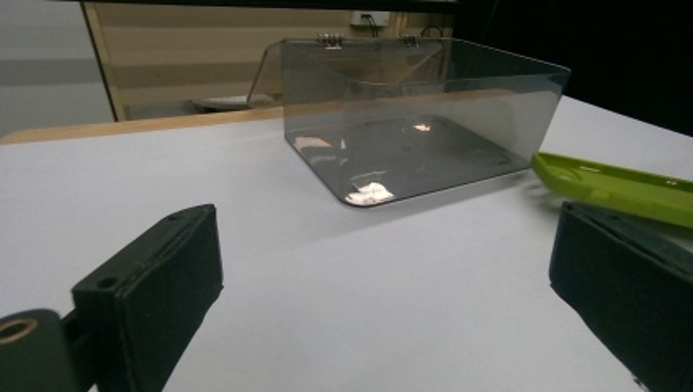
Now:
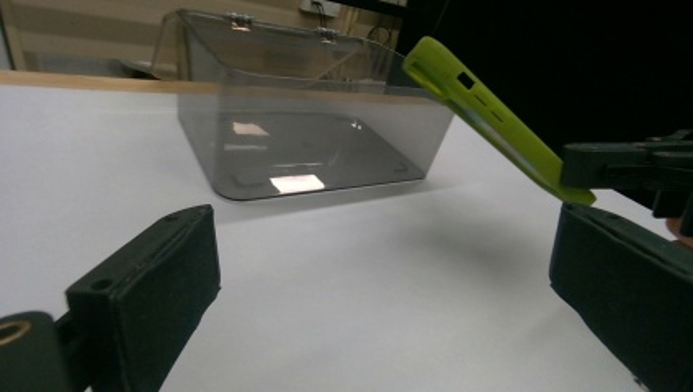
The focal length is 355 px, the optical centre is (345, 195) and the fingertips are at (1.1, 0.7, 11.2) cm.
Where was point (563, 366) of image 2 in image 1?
out of view
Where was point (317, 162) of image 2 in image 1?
[423, 163]
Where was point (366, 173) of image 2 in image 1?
[472, 169]
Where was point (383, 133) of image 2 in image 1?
[476, 128]
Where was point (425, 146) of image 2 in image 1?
[526, 135]
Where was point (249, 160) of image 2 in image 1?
[365, 168]
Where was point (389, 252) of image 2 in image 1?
[505, 250]
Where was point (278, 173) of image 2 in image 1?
[393, 178]
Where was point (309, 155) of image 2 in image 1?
[413, 158]
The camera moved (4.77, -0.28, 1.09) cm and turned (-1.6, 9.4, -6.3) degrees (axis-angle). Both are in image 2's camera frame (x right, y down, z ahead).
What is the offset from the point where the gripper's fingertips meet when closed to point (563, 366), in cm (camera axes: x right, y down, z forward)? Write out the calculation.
Same point in image 1: out of view, so can't triangulate
Estimated depth ≈ 21.5 cm
Right of the camera ≈ 13.3 cm
Down from the camera ≈ 10.5 cm
From the fingertips = (right, down, depth) − fingertips = (13.3, 10.5, 21.5) − (1.1, 0.7, 11.2) = (12.2, 9.8, 10.3) cm
Is that point where the fingertips would close? no
